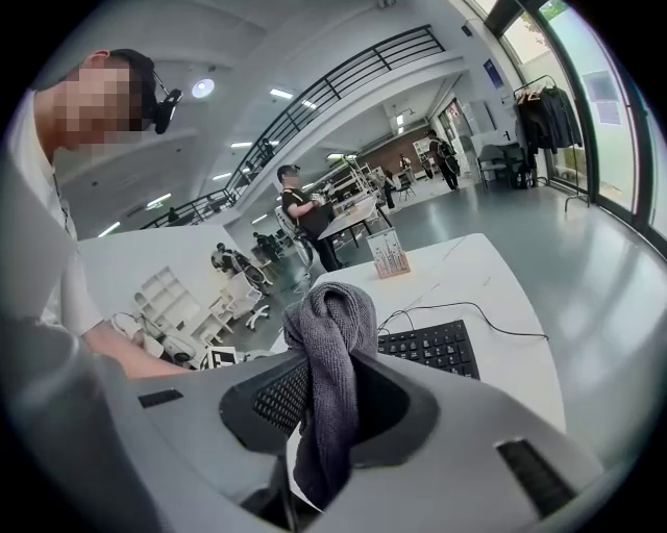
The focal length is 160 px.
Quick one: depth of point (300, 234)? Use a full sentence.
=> Point (300, 234) appears at a camera distance of 1.800 m.
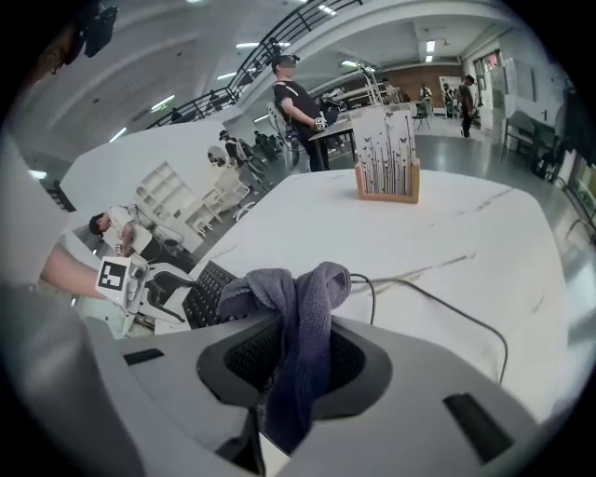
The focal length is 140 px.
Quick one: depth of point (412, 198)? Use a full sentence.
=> Point (412, 198) appears at a camera distance of 0.175 m.
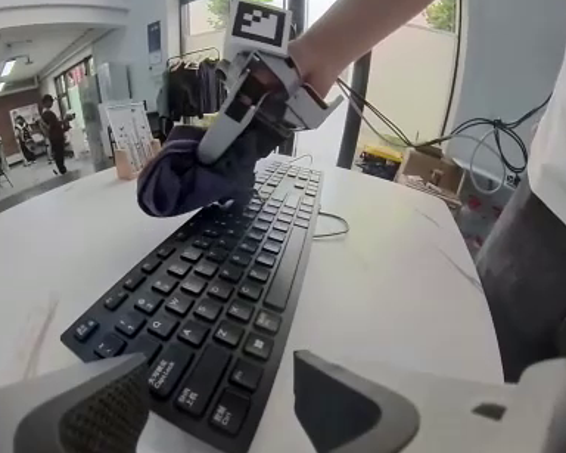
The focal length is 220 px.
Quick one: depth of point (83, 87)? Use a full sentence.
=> Point (83, 87) appears at a camera distance of 2.694 m.
